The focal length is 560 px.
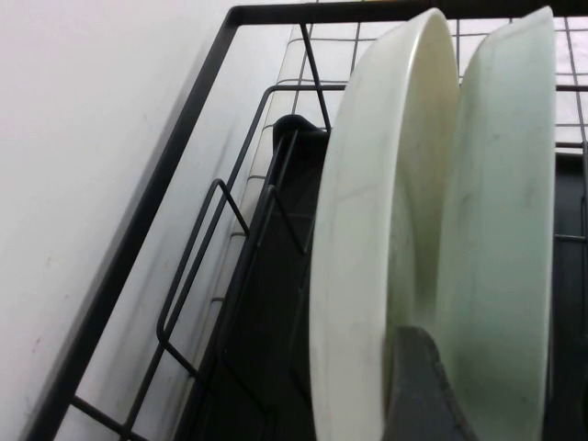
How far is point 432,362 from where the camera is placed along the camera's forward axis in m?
0.095

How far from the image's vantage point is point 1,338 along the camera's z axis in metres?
0.205

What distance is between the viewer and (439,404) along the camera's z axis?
83mm

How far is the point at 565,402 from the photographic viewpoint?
280 millimetres

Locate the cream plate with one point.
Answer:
(377, 231)

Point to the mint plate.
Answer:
(505, 231)

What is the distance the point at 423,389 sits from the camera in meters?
0.087

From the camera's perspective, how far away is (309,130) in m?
0.411
